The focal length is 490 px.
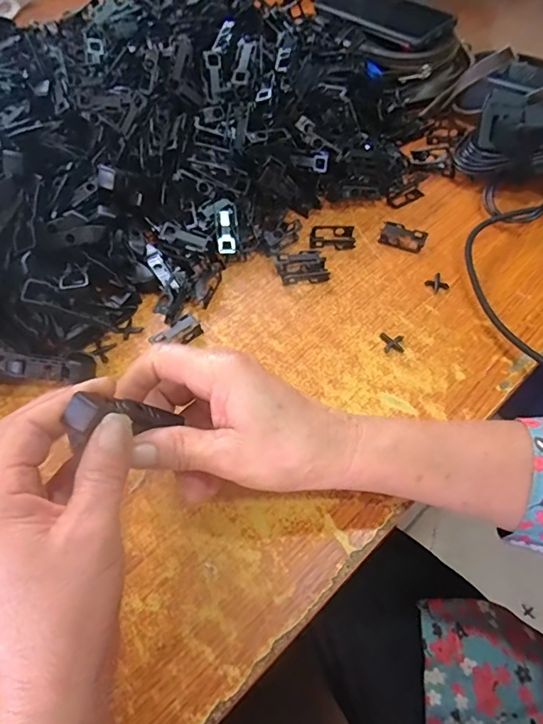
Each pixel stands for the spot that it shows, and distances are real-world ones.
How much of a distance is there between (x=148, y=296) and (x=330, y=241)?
0.17m

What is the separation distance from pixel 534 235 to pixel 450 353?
162 millimetres

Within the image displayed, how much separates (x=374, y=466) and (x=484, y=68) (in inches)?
18.41

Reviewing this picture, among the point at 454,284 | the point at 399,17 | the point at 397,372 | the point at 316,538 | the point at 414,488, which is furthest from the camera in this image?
the point at 399,17

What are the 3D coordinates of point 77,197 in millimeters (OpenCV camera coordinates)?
(-167, -142, 419)

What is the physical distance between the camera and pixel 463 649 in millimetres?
371

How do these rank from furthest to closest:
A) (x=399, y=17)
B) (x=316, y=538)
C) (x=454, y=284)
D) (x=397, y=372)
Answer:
(x=399, y=17) → (x=454, y=284) → (x=397, y=372) → (x=316, y=538)

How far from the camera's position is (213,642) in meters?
0.27

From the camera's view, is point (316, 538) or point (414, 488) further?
point (316, 538)

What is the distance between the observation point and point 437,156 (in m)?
0.49

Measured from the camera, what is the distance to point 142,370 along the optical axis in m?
0.27

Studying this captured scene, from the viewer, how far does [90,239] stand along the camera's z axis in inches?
15.61

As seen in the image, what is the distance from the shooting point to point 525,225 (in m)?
0.44

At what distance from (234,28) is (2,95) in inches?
9.18

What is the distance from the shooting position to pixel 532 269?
41.8 cm

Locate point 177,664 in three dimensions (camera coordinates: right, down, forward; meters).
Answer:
(-0.050, 0.162, 0.260)

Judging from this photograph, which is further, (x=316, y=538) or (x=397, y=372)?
(x=397, y=372)

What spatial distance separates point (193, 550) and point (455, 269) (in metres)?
0.31

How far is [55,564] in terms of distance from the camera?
0.20 metres

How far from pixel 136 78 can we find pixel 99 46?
5.0cm

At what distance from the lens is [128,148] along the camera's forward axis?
0.44 metres

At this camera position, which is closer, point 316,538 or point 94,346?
point 316,538

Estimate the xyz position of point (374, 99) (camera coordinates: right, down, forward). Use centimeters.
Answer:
(11.1, -28.2, 52.3)
